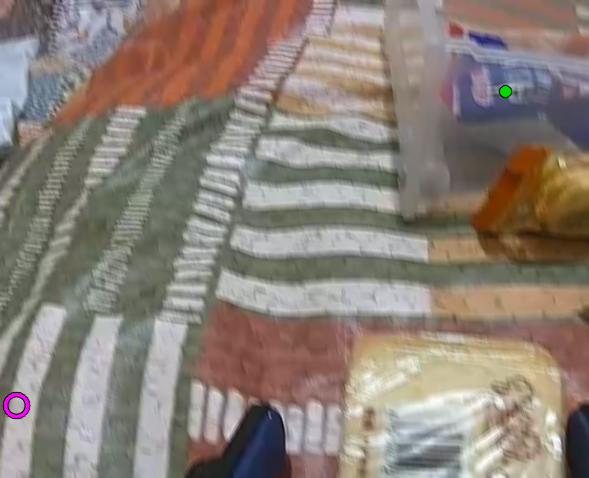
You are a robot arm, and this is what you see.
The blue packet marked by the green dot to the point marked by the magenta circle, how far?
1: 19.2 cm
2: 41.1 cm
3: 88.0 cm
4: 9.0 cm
1
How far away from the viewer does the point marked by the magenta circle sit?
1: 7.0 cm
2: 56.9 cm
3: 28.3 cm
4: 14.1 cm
4
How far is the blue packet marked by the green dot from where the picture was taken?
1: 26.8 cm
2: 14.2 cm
2
